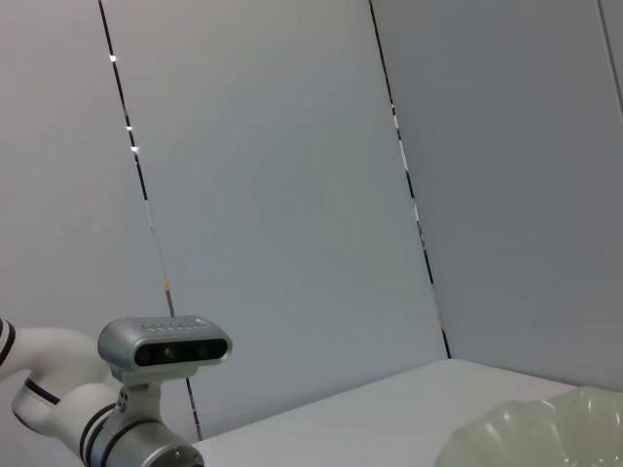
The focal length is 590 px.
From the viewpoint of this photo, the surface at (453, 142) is 82.1 cm away.
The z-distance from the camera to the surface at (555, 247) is 68.7 cm.
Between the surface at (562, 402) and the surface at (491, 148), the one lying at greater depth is the surface at (491, 148).
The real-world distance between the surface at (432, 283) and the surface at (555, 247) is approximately 28.4 cm.
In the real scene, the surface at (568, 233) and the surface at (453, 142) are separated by 22.2 cm, point to point.
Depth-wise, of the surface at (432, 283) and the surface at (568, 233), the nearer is the surface at (568, 233).
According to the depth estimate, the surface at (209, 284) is 85.8 cm from the camera.
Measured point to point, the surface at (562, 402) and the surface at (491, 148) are 33.8 cm apart.
